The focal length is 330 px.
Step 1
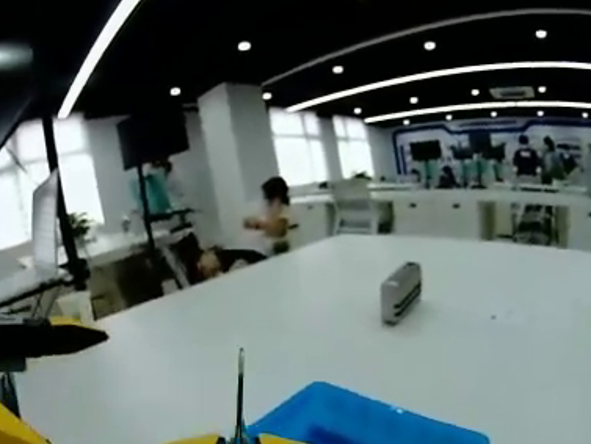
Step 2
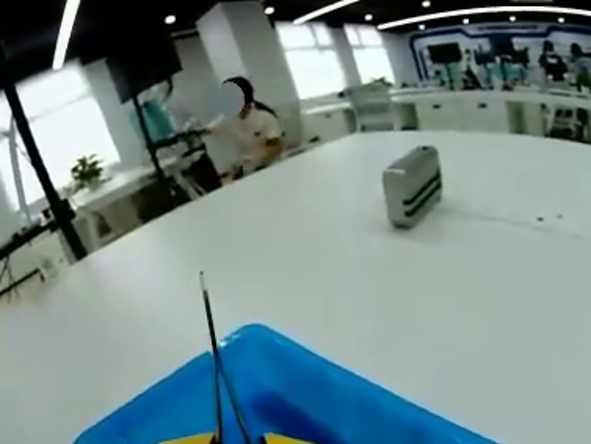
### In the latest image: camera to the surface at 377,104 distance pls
9.0 feet

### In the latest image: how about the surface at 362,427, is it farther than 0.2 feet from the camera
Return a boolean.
true

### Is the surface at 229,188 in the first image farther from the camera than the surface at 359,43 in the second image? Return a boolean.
false

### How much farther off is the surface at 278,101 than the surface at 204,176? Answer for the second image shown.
5.0 feet

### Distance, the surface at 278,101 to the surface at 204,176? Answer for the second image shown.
6.6 feet

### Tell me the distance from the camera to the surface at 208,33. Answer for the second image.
12.4 feet

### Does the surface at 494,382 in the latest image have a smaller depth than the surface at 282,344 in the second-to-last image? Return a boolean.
true

